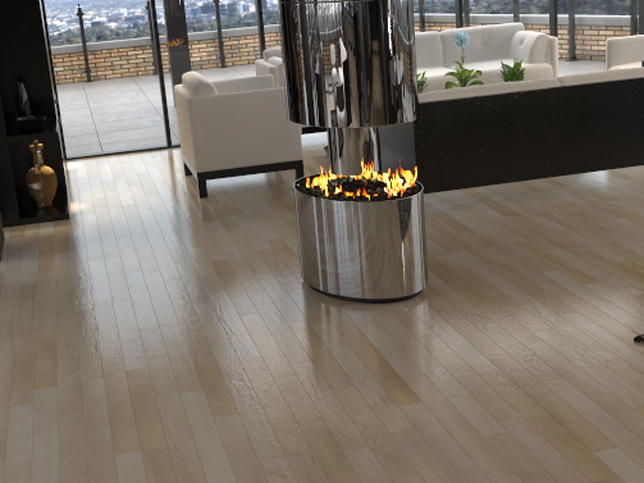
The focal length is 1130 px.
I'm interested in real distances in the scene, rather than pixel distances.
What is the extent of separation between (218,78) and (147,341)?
18.8 ft

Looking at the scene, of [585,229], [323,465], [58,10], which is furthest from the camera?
[58,10]

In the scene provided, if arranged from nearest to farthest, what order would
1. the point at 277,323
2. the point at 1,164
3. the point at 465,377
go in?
the point at 465,377 → the point at 277,323 → the point at 1,164

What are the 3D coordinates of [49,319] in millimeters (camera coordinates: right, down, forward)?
(-1417, 407, 5844)

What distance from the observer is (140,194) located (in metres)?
8.78

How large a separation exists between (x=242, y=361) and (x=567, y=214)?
9.52ft

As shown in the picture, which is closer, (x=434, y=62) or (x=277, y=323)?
(x=277, y=323)

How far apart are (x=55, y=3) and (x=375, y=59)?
575 cm

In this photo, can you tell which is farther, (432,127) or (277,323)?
(432,127)

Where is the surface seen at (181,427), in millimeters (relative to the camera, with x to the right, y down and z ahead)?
(-549, 723, 4372)

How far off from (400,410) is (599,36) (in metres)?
8.07

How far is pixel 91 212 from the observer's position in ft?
27.2

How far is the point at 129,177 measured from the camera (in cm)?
948

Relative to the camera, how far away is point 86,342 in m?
5.44

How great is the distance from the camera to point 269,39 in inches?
424

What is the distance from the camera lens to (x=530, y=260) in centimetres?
619

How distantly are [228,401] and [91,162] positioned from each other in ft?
20.3

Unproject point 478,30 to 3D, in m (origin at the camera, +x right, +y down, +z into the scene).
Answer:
(1.49, -2.01, 10.89)

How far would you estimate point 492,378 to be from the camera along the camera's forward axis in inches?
181

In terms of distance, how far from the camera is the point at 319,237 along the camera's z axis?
5.75 meters

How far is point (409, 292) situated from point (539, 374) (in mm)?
1173

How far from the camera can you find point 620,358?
471 cm

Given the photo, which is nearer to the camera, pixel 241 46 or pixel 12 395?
pixel 12 395
